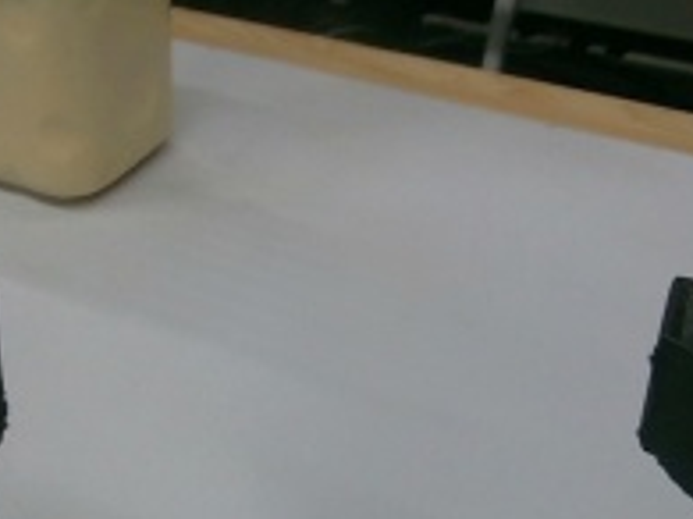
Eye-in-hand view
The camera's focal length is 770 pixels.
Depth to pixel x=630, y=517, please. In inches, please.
8.9in.
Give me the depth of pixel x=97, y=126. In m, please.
0.297m.
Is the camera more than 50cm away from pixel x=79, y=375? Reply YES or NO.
NO.
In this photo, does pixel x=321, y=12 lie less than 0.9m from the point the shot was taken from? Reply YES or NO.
NO.
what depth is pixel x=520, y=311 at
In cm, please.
29.1cm.
